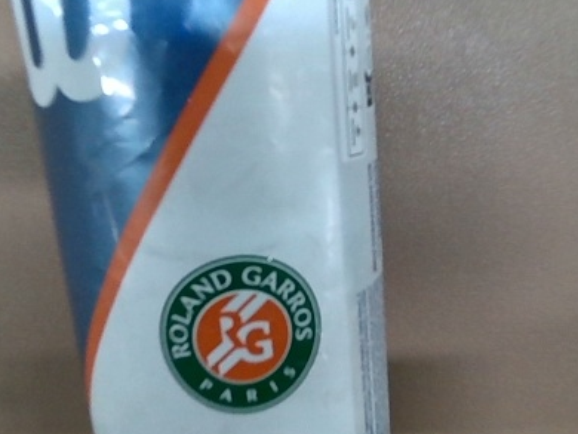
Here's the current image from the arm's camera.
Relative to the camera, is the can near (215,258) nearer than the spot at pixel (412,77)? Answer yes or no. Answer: yes
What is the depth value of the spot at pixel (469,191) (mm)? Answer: Along the camera's viewing axis, the spot at pixel (469,191) is 170 millimetres out.
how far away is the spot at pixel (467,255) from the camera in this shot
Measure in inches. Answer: From where the picture was taken, the spot at pixel (467,255) is about 6.9 inches away.
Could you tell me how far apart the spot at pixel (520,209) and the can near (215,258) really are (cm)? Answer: The can near (215,258) lies at a distance from the spot at pixel (520,209) of about 10.8 centimetres.
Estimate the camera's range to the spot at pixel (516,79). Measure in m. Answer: Looking through the camera, the spot at pixel (516,79) is about 0.164 metres away.
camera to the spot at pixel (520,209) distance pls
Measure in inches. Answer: The depth of the spot at pixel (520,209) is 6.7 inches.
